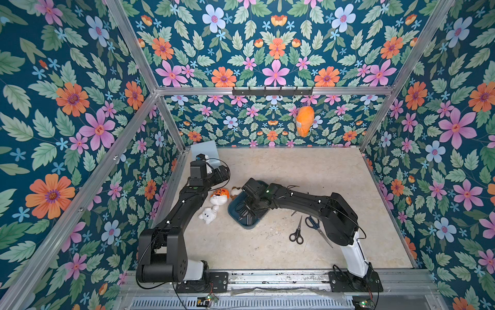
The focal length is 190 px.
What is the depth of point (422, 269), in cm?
81.4
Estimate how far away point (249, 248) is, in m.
0.838
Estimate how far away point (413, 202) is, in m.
0.863
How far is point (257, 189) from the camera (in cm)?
71.2
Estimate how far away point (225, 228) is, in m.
0.895
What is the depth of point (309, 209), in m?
0.560
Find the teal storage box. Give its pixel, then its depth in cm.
(236, 201), 91.9 cm
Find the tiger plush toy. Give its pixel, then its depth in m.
(220, 196), 0.940 m
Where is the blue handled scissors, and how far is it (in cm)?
(313, 221), 90.8 cm
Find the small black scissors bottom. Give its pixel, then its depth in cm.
(297, 236), 86.6 cm
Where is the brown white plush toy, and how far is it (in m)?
(236, 191), 0.989 m
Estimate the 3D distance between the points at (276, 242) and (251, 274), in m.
0.168
